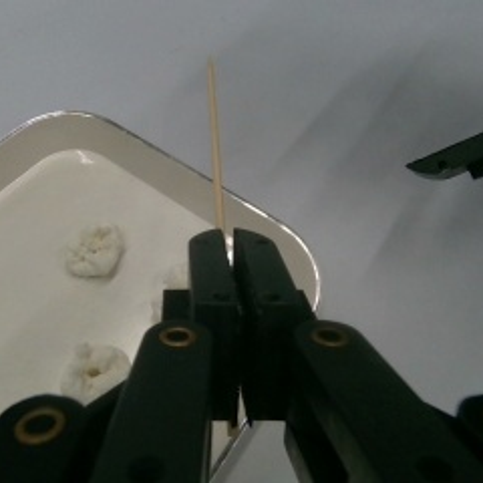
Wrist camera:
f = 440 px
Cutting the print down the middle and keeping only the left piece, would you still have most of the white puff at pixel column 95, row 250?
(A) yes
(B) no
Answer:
A
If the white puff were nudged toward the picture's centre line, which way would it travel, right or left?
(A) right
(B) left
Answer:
A
